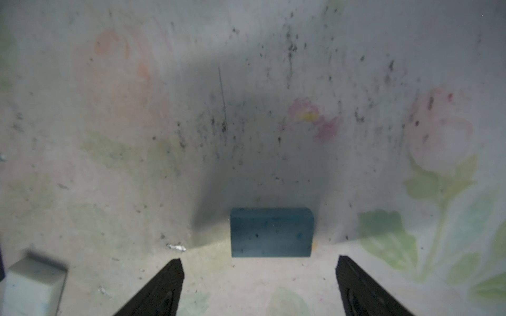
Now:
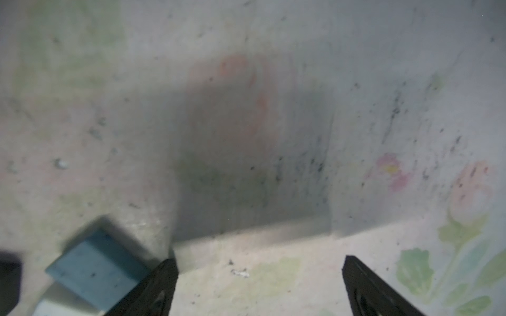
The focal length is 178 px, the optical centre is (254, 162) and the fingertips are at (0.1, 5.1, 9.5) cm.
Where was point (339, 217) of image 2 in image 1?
[264, 180]
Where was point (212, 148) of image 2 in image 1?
[111, 124]
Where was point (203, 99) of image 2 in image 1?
[91, 79]
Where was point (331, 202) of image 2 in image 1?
[248, 164]
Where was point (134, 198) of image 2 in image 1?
[62, 180]
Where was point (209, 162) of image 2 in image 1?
[113, 138]
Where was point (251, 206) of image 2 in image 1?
[165, 177]
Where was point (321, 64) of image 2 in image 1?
[190, 19]
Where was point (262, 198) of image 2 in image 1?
[173, 168]
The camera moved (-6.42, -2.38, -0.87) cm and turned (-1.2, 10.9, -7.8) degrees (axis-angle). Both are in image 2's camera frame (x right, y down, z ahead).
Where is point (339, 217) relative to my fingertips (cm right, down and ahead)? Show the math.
Match in image 1: (264, 180)
Lens distortion: small
Corrected for the turn = (264, 180) rotated by (1.2, -10.9, 7.8) degrees = (228, 175)
Parallax in x = 228 - 339 = -111 px
Pixels from centre = 228 - 254 = -26 px
Depth = (focal length * move right - pixels from centre * move ahead) / parallax = (178 * (-6.42) - (-26) * (-0.87)) / (-111) = (-1142.76 - 22.62) / (-111) = -1165.38 / (-111) = 10.5 cm
Right of the camera: about 5.0 cm
Down from the camera: about 3.0 cm
From the fingertips = (right, down, depth) - fingertips = (5.0, 3.0, 10.5) - (0.1, 5.1, 9.5) = (4.9, -2.1, 1.0) cm
Between the fingers? no
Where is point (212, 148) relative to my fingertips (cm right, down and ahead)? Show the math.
Match in image 1: (111, 124)
Lens distortion: small
Corrected for the turn = (111, 124) rotated by (1.2, -10.9, 7.8) degrees = (52, 86)
Parallax in x = 52 - 212 = -160 px
Pixels from centre = 52 - 254 = -202 px
Depth = (focal length * move right - pixels from centre * move ahead) / parallax = (178 * (-6.42) - (-202) * (-0.87)) / (-160) = (-1142.76 - 175.74) / (-160) = -1318.5 / (-160) = 8.2 cm
Right of the camera = (x - centre x) * depth / focal length = (212 - 254) * 8.2 / 178 = -1.9 cm
Down from the camera = (y - centre y) * depth / focal length = (148 - 162) * 8.2 / 178 = -0.6 cm
From the fingertips = (right, down, depth) - fingertips = (-1.9, -0.6, 8.2) - (0.1, 5.1, 9.5) = (-2.0, -5.7, -1.3) cm
Between the fingers? no
